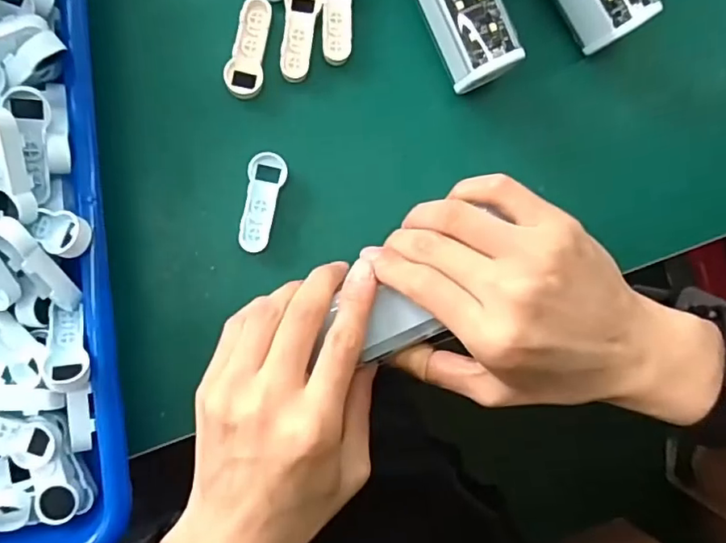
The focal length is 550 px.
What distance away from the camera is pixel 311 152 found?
0.292 m

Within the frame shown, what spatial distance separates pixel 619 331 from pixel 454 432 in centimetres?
42.0

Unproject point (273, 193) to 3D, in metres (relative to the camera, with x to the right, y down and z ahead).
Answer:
(-0.046, -0.040, 0.284)

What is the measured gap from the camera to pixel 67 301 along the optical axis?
0.248 metres

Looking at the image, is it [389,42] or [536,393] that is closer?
[536,393]

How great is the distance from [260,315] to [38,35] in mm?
153

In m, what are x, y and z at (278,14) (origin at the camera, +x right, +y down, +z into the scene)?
(-0.044, -0.134, 0.285)

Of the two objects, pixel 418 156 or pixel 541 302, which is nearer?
pixel 541 302

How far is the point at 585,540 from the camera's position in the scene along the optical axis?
1.072 m

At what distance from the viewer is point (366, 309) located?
0.803 feet

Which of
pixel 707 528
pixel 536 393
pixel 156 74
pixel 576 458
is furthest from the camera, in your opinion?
pixel 576 458

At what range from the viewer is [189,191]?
10.98 inches

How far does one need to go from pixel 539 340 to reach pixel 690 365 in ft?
0.226

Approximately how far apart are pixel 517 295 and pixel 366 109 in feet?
0.451

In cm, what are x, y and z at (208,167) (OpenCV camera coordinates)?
(-8.0, -5.3, 28.1)

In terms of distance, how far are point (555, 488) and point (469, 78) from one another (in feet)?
3.556

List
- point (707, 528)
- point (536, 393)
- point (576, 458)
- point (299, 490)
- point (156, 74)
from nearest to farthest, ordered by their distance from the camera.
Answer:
point (299, 490)
point (536, 393)
point (156, 74)
point (707, 528)
point (576, 458)

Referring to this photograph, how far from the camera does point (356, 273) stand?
0.252m

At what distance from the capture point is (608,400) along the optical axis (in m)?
0.246

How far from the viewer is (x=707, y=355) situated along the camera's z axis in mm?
235

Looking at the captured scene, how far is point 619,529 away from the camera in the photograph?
3.536 feet

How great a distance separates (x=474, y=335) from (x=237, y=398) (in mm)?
98

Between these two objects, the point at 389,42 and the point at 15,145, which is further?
the point at 389,42
